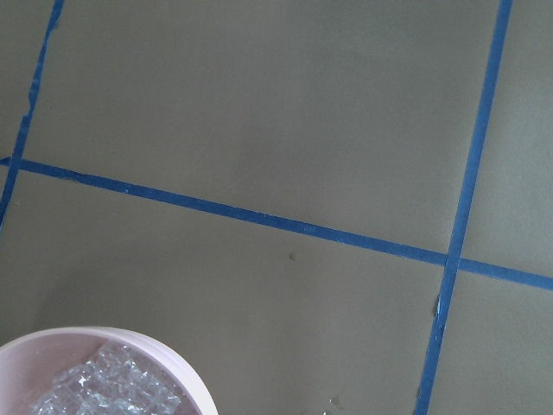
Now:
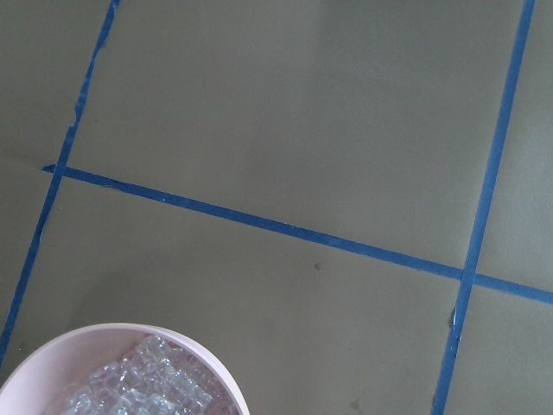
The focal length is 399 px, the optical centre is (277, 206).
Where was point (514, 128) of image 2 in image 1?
[500, 100]
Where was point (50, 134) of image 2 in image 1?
[4, 125]
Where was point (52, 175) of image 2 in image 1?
[7, 168]
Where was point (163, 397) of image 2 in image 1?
[129, 401]
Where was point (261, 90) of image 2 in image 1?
[226, 68]
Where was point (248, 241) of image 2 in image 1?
[217, 232]
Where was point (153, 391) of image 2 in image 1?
[118, 395]
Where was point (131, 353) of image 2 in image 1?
[96, 355]
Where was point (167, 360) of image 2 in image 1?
[132, 363]
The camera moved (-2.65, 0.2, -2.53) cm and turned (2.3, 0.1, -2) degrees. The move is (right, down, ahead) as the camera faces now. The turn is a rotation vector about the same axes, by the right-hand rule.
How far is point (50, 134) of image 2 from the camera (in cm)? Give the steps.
Same point in image 1: (4, 125)
Lens distortion: small
Without the rotation = (4, 125) rotated by (-2.3, -0.1, 2) degrees = (8, 132)
Shift in x = 8 - 50 = -42 px
Pixels from centre = 8 - 277 = -269 px
Depth = (focal length * move right - pixels from centre * move ahead) / shift = (399 * (-2.65) - (-269) * (-2.53)) / (-42) = (-1057.35 - 680.57) / (-42) = -1737.92 / (-42) = 41.4 cm
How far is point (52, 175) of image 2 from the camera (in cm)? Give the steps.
Same point in image 1: (7, 168)
Lens distortion: small
Without the rotation = (7, 168) rotated by (-2.3, -0.1, 2) degrees = (8, 175)
Shift in x = 8 - 52 = -44 px
Pixels from centre = 8 - 277 = -269 px
Depth = (focal length * move right - pixels from centre * move ahead) / shift = (399 * (-2.65) - (-269) * (-2.53)) / (-44) = (-1057.35 - 680.57) / (-44) = -1737.92 / (-44) = 39.5 cm
